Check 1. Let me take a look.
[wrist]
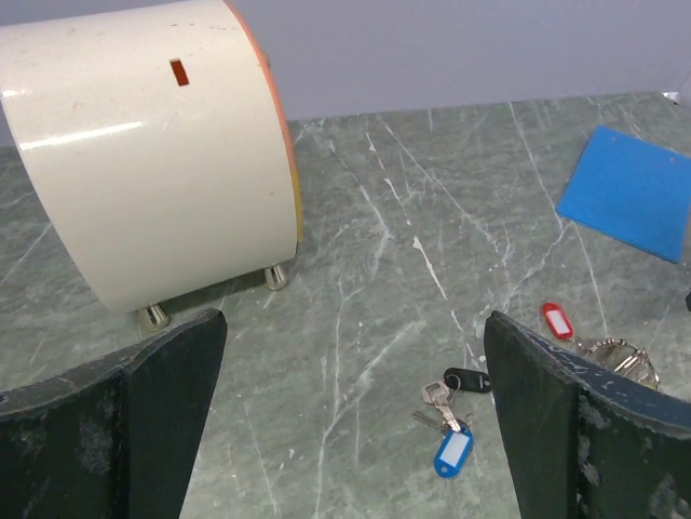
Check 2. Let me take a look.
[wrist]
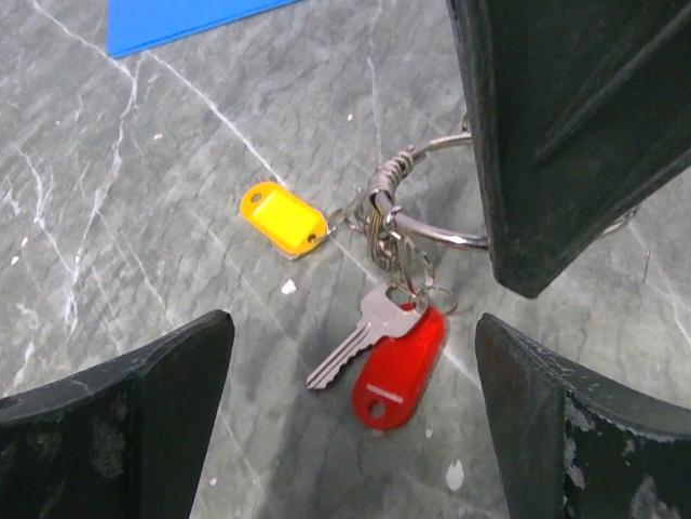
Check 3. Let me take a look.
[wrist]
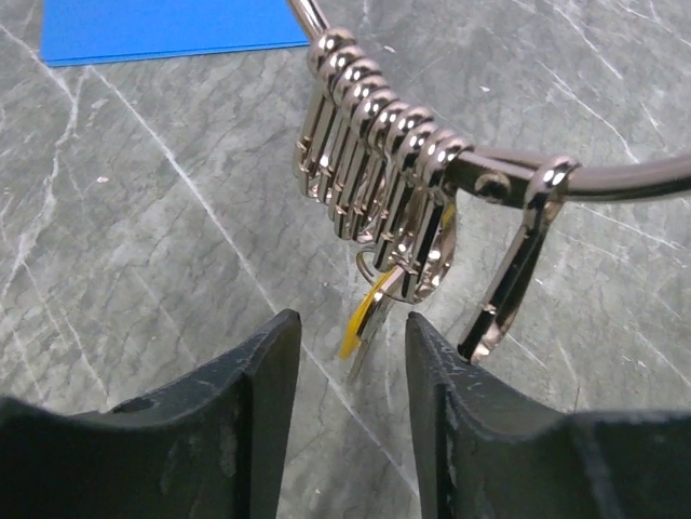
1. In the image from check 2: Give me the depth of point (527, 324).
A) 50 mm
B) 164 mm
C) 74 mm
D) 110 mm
B
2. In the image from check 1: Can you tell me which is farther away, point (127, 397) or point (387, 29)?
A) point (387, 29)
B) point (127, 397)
A
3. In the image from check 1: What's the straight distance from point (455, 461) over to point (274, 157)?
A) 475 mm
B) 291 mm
B
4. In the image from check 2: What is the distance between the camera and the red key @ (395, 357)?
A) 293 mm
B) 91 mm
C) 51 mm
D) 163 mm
D
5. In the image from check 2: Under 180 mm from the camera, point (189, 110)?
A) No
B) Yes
A
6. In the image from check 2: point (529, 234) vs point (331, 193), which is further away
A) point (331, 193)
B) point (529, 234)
A
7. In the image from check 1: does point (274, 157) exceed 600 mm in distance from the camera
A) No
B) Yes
A
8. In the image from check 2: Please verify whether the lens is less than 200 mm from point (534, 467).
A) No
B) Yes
B
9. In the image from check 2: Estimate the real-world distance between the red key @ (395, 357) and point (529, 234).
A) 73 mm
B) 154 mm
A
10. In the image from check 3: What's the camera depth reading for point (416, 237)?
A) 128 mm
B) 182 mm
A
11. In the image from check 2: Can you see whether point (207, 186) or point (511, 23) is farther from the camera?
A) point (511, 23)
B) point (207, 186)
B
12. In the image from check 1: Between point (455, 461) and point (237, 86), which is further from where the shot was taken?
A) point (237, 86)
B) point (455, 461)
B
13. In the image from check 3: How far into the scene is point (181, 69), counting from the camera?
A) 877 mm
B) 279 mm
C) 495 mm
B
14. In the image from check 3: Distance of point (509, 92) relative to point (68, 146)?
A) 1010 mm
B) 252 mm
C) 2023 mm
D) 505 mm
B
